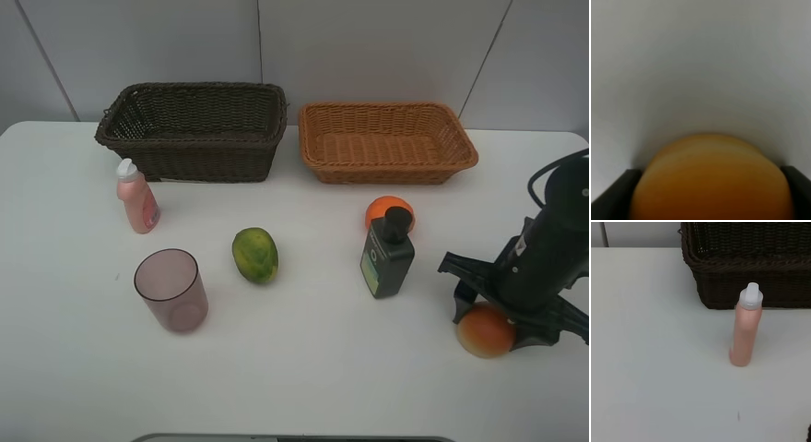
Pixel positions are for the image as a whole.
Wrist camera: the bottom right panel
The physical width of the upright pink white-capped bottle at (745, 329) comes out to 0.029m.
